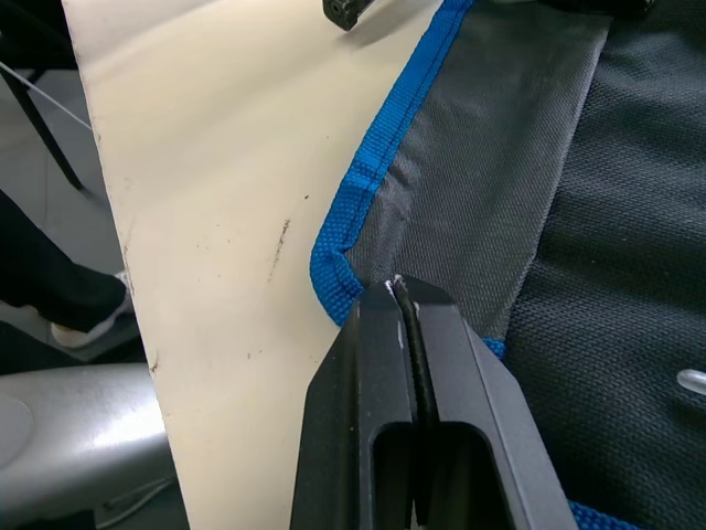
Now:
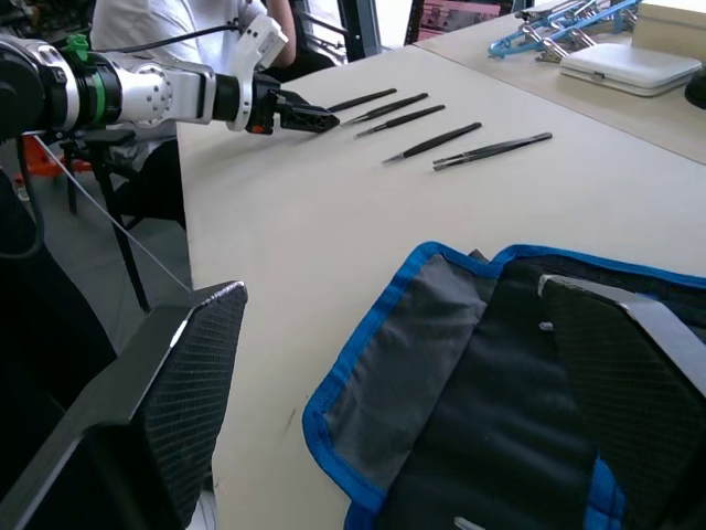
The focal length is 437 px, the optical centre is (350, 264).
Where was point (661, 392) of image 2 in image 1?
on the gripper
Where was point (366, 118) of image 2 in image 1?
out of view
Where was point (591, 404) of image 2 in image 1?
on the gripper
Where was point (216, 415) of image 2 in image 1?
on the gripper
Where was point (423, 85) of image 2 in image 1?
out of view
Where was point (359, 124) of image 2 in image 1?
out of view
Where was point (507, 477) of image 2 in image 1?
out of view
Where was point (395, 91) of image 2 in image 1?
out of view
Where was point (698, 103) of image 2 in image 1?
out of view
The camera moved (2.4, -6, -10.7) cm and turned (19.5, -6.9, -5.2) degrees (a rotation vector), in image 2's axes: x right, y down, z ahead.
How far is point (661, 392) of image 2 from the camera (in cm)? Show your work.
Same point in image 1: it moves with the camera, so can't triangulate
Estimated depth ≈ 6.3 cm
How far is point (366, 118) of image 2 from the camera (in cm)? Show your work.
Same point in image 1: out of view, so can't triangulate
Estimated depth ≈ 52.9 cm
